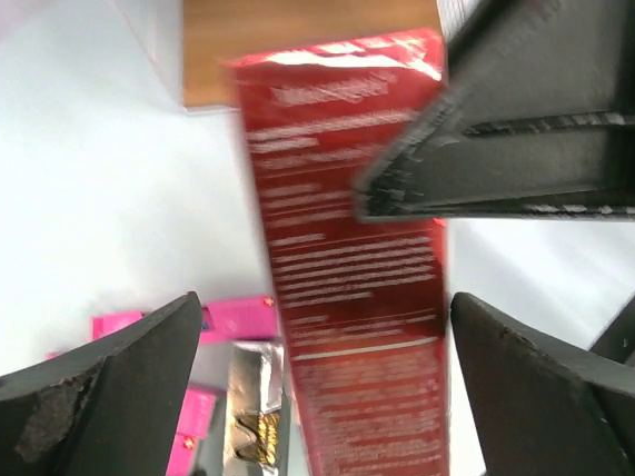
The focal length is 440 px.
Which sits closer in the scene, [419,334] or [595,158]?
[595,158]

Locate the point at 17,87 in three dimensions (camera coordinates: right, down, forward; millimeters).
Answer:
(-341, -171, 505)

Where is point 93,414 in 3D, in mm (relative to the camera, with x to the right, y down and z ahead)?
(-43, 34, 84)

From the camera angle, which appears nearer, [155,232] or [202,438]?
[202,438]

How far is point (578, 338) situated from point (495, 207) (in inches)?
14.37

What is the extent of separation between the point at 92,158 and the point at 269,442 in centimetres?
34.8

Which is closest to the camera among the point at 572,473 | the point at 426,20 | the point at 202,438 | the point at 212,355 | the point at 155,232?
the point at 572,473

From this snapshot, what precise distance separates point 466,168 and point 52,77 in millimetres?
542

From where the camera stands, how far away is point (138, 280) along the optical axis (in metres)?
0.439

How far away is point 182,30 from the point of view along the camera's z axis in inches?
19.64

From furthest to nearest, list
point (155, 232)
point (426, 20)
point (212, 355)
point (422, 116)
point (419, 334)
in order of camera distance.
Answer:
point (426, 20) → point (155, 232) → point (212, 355) → point (419, 334) → point (422, 116)

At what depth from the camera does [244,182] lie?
0.461 m

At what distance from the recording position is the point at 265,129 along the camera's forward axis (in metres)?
0.126

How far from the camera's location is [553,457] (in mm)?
80

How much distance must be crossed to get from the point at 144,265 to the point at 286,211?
353 millimetres

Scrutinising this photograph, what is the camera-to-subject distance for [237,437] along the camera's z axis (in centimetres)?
35.9

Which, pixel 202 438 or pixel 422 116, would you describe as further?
pixel 202 438

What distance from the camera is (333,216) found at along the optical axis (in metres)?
0.134

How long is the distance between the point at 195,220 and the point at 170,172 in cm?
6.1

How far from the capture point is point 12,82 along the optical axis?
0.507 m

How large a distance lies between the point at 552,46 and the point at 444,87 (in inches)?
1.09

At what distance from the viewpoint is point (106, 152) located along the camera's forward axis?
0.477 metres

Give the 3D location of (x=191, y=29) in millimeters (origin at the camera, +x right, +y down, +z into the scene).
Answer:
(-142, -235, 498)
